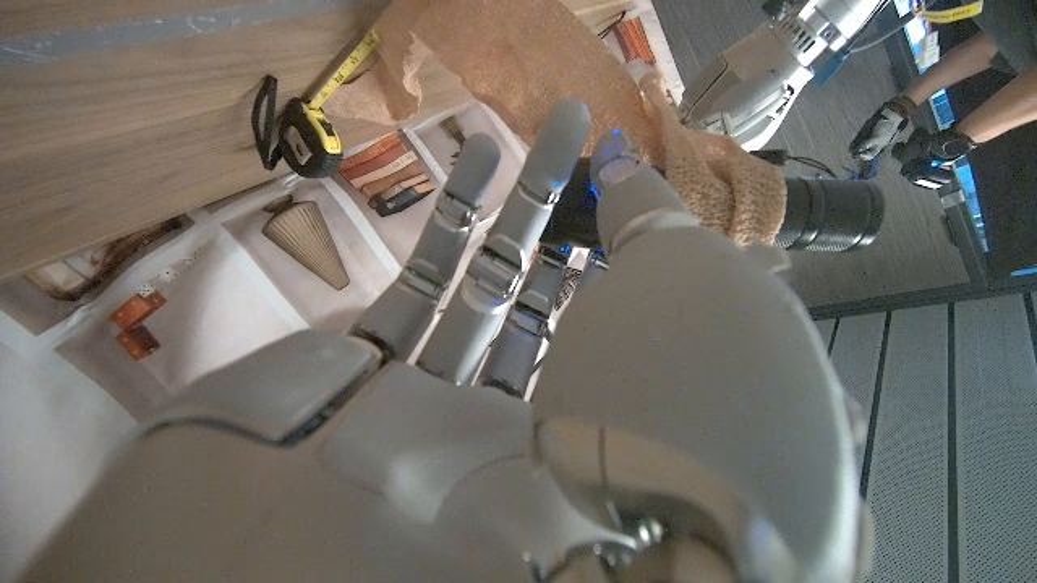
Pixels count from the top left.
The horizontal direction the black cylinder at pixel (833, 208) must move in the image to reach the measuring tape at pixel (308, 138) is left.
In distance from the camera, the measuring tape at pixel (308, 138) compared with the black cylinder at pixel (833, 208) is farther.
